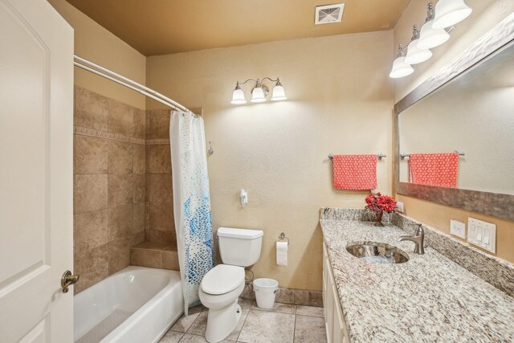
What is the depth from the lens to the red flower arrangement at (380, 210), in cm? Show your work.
Edges: (379, 192), (380, 226)
Actual span across the line of sight: about 27.9 cm
Span in the image = sqrt((380 - 379)^2 + (226 - 192)^2) = 34 px
Focal length: about 220 px
Depth = focal length * actual span / span in the image = 220 * 27.9 / 34 = 180.5 cm
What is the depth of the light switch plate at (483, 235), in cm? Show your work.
Edges: (468, 217), (495, 254)
Actual span across the line of sight: about 21.3 cm
Span in the image = sqrt((495 - 468)^2 + (254 - 217)^2) = 46 px
Depth = focal length * actual span / span in the image = 220 * 21.3 / 46 = 101.9 cm
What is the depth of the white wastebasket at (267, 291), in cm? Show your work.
Edges: (265, 277), (265, 309)
Actual span across the line of sight: about 30.2 cm
Span in the image = 309 - 277 = 32 px
Depth = focal length * actual span / span in the image = 220 * 30.2 / 32 = 207.6 cm
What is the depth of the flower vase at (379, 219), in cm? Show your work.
Edges: (378, 210), (379, 226)
Actual span across the line of sight: about 13.5 cm
Span in the image = sqrt((379 - 378)^2 + (226 - 210)^2) = 16 px
Depth = focal length * actual span / span in the image = 220 * 13.5 / 16 = 185.6 cm
